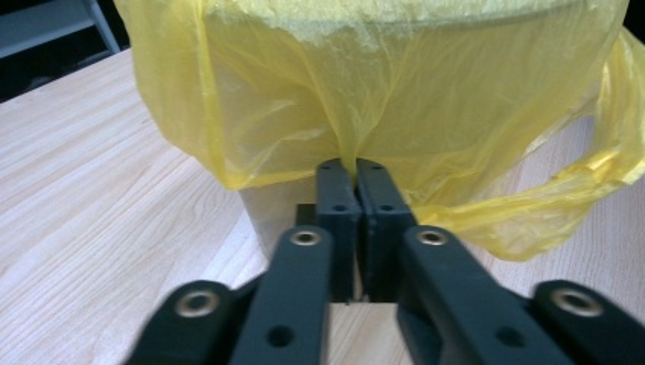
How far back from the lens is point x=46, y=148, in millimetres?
about 310 millimetres
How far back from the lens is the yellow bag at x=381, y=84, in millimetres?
about 99 millimetres
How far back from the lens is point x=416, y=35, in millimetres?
about 94 millimetres
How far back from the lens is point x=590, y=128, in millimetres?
about 300 millimetres
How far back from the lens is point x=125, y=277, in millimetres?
about 209 millimetres
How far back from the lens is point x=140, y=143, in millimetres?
about 308 millimetres
